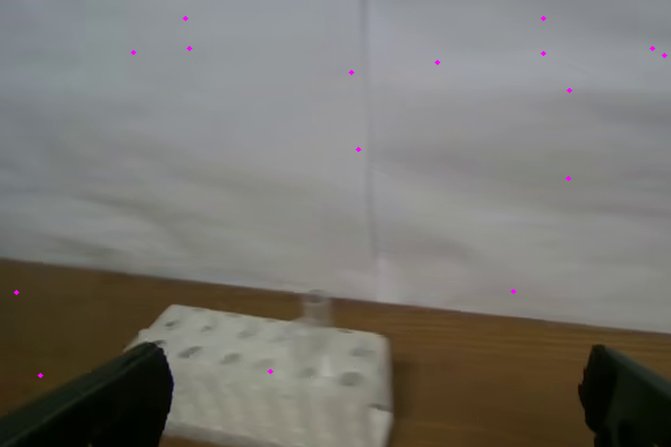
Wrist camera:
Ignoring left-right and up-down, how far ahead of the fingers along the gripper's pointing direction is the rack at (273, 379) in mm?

~130 millimetres.

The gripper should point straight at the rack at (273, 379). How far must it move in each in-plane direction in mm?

Left 70 millimetres, then down 141 millimetres.

